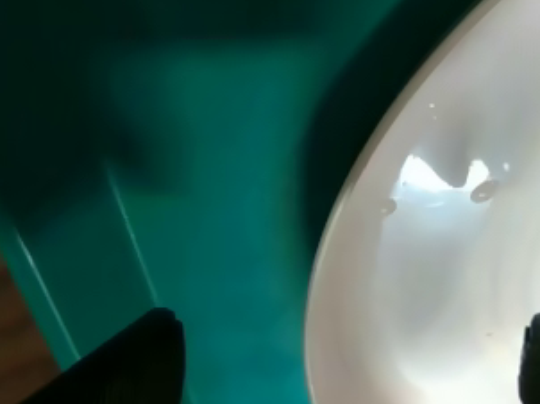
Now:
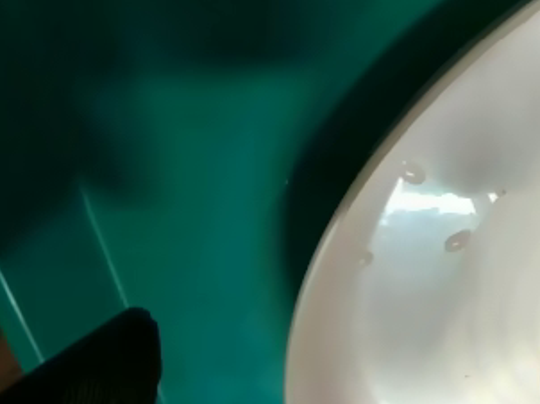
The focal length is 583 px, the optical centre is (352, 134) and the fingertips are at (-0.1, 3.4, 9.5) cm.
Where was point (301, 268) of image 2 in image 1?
[315, 241]
